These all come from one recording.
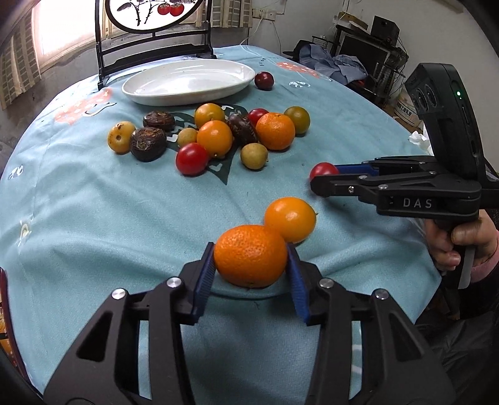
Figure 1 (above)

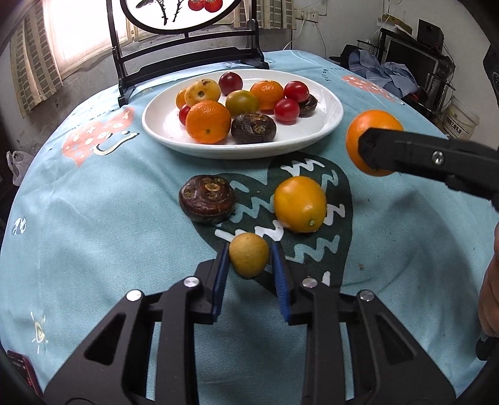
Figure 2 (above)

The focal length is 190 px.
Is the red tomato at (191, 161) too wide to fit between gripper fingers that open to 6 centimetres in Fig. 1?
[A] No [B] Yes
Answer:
[A]
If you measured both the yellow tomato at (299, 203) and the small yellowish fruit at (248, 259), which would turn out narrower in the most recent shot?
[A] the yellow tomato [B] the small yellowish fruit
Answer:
[B]
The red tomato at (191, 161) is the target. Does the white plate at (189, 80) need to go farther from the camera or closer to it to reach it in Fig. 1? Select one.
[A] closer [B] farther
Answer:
[A]
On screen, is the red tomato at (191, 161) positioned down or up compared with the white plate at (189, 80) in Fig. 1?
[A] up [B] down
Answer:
[B]
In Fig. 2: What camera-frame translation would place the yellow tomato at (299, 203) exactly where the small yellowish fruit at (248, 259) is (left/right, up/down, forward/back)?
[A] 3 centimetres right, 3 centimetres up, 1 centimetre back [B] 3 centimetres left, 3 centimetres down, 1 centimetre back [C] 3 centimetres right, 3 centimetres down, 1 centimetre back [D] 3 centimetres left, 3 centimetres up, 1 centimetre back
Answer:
[B]
